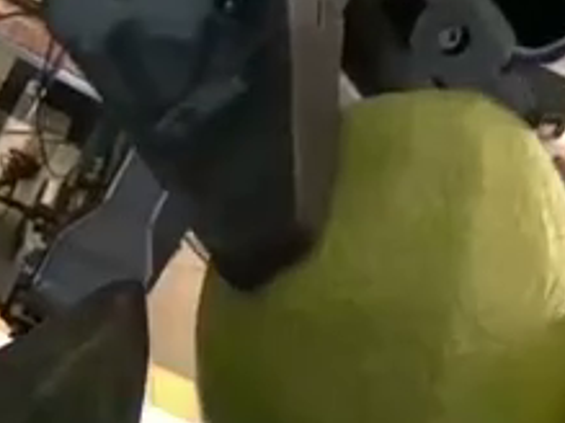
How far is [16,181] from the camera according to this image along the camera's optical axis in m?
2.659

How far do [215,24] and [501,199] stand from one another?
5.6cm

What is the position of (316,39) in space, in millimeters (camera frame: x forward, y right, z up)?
(116, 5, 24)

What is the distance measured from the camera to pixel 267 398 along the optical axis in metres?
0.098

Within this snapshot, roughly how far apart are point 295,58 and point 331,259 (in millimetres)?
31

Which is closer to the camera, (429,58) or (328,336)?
(328,336)

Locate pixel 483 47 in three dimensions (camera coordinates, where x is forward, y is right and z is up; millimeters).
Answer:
(170, 41, 33)

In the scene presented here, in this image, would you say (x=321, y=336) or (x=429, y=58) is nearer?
(x=321, y=336)

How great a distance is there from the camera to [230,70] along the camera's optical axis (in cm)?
13.0

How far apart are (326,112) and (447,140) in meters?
0.017

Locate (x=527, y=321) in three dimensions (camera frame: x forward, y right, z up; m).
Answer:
(0.093, 0.027, -0.012)

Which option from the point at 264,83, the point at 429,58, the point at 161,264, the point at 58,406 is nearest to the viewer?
the point at 58,406

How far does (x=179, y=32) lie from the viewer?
13.0 centimetres

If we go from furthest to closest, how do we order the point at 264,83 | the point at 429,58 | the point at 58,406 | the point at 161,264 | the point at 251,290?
the point at 161,264 > the point at 429,58 > the point at 264,83 > the point at 251,290 > the point at 58,406

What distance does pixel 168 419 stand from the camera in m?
0.563

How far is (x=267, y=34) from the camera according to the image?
12.4cm

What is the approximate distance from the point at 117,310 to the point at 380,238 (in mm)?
31

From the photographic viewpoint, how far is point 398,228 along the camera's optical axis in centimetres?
9.5

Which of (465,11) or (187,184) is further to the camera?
(465,11)

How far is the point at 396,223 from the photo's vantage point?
9.6 centimetres

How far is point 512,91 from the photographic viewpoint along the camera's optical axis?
17.4cm
